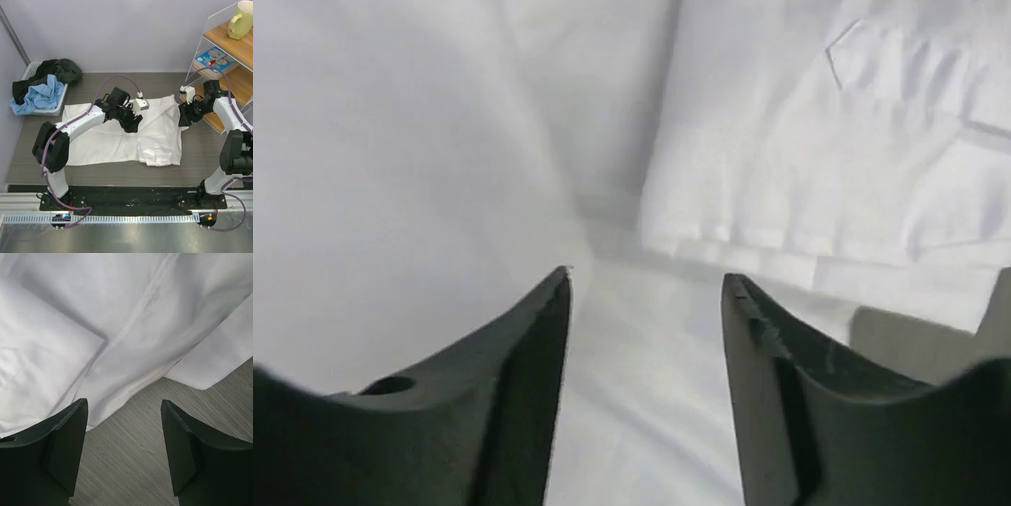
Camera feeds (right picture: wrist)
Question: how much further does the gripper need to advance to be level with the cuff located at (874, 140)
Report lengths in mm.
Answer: 98

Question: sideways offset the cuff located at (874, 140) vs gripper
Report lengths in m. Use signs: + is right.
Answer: +0.097

